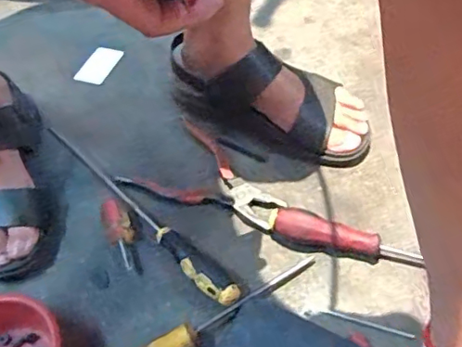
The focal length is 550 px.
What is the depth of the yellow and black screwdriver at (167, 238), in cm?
59.5
